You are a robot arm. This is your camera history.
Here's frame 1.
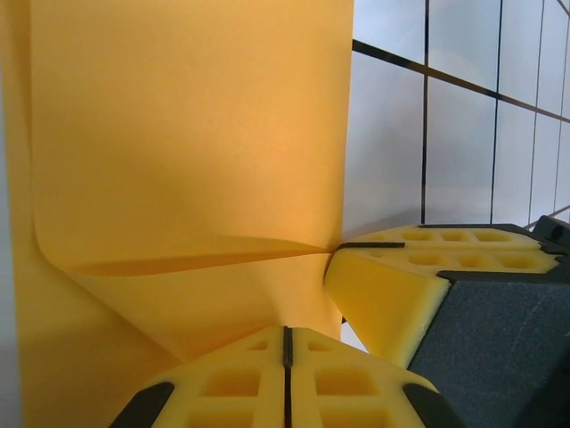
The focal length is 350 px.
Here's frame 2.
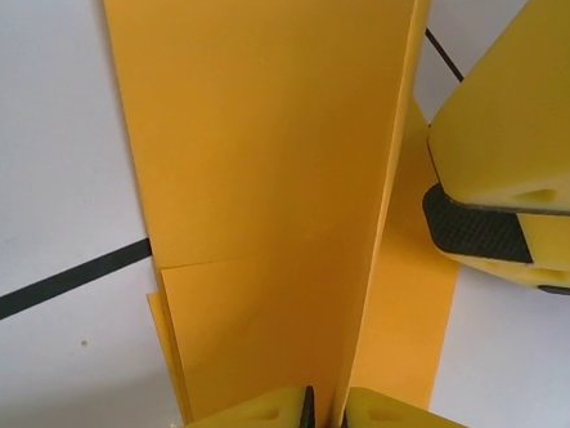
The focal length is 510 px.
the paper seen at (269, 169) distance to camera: 5.0 in
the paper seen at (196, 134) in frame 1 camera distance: 3.4 in
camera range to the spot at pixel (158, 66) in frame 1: 3.1 in
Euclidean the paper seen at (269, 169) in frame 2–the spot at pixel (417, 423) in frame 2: 2.8 in
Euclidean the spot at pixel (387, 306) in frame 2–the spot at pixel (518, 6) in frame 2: 7.1 in
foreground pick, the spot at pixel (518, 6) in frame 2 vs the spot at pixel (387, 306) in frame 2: the spot at pixel (387, 306) in frame 2
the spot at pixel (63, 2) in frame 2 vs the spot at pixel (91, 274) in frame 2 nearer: the spot at pixel (91, 274) in frame 2
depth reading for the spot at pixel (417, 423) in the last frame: 2.9 in
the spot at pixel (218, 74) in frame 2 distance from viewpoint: 5.3 in
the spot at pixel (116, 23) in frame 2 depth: 5.1 in
